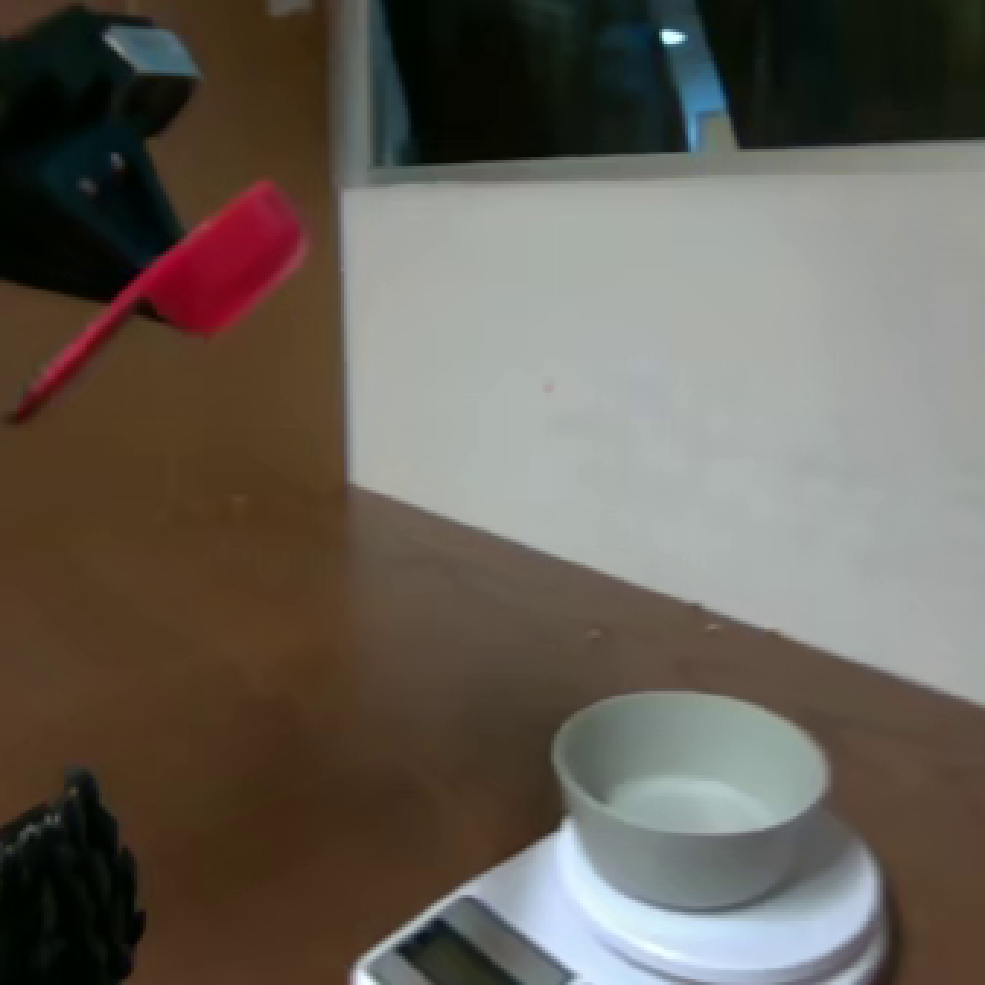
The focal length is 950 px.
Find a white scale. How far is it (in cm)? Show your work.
Location: (540, 954)
Edge pixels: (390, 936), (885, 925)
Size in the image = sqrt((885 - 390)^2 + (936 - 925)^2) = 495 px
Actual size ≈ 20.5 cm
Distance from the camera = focal length * actual size / size in the image = 950 * 20.5 / 495 = 39.3 cm
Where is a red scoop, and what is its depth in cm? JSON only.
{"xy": [211, 278], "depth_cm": 32.8}
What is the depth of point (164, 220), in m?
0.353
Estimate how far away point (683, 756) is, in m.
0.467
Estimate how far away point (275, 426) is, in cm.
108.7
